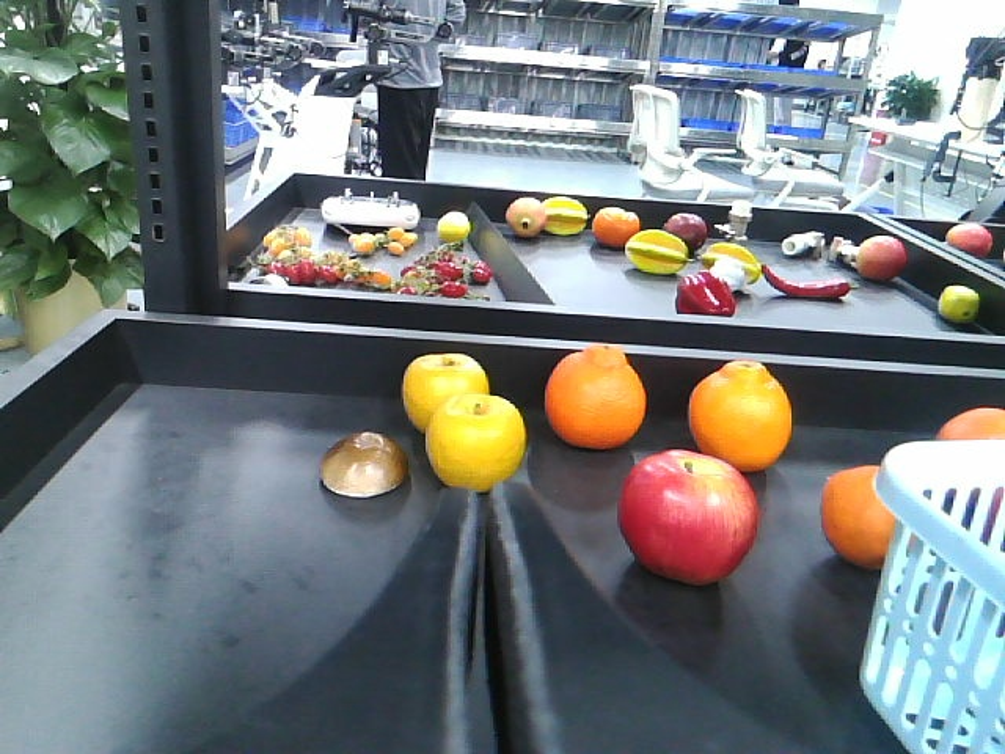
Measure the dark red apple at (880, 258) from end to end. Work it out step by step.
Physical size ≈ 7.7 cm
Edges: (880, 236), (880, 280)
Size in pixels = 280 - 236 = 44 px
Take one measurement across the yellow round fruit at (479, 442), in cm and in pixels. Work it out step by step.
Physical size ≈ 8.2 cm
Edges: (426, 442), (525, 442)
Size in pixels = 525 - 426 = 99 px
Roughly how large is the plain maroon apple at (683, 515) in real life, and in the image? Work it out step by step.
Physical size ≈ 9.3 cm
Edges: (621, 499), (756, 535)
Size in pixels = sqrt((756 - 621)^2 + (535 - 499)^2) = 140 px
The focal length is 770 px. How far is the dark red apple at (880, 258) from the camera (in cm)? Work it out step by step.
Depth = focal length * physical size / size in pixels = 770 * 7.7 / 44 = 134.8 cm
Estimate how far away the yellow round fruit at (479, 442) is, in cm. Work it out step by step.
Depth = focal length * physical size / size in pixels = 770 * 8.2 / 99 = 63.8 cm
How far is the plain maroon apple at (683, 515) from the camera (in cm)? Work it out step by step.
Depth = focal length * physical size / size in pixels = 770 * 9.3 / 140 = 51.2 cm
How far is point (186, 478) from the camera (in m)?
0.622
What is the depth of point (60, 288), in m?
2.022
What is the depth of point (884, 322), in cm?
118.2
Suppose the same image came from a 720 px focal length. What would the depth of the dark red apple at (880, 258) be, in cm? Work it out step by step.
Depth = focal length * physical size / size in pixels = 720 * 7.7 / 44 = 126.0 cm
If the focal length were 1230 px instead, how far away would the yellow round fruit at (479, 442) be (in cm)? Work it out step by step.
Depth = focal length * physical size / size in pixels = 1230 * 8.2 / 99 = 101.9 cm
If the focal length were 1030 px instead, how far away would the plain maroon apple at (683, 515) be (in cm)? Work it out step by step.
Depth = focal length * physical size / size in pixels = 1030 * 9.3 / 140 = 68.4 cm
